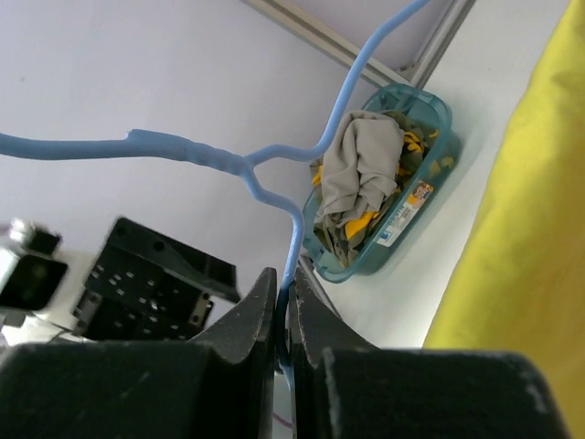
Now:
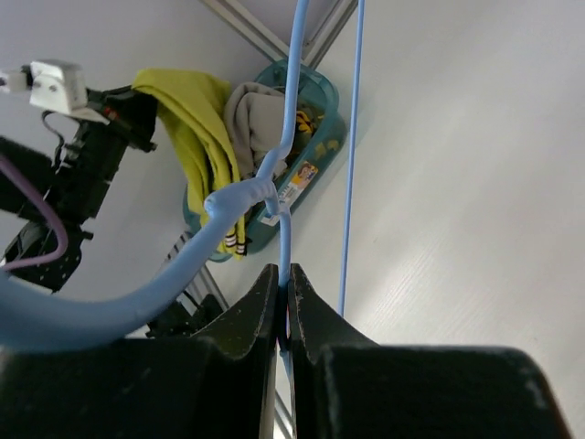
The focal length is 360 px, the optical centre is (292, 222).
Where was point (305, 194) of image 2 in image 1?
[420, 214]
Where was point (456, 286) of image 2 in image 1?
out of view
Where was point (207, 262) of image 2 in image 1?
[323, 283]
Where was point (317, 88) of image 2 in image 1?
[427, 107]
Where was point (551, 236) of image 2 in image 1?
out of view
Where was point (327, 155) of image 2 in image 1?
[442, 172]
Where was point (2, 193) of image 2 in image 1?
moved
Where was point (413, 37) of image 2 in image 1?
[534, 41]
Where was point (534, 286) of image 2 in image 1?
out of view
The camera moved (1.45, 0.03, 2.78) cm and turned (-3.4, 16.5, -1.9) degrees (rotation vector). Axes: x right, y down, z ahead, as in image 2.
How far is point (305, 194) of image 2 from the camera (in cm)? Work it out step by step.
In image 1: (420, 214)
Lens distortion: small
Corrected for the turn = (420, 214) rotated by (3.4, -16.5, 1.9) degrees = (312, 196)
Shift in x = 312 - 305 = 7 px, too small to triangulate
Depth by eye ≈ 62.3 cm
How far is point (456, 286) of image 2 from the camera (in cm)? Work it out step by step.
In image 1: out of view, so can't triangulate
Depth by eye ≈ 42.0 cm
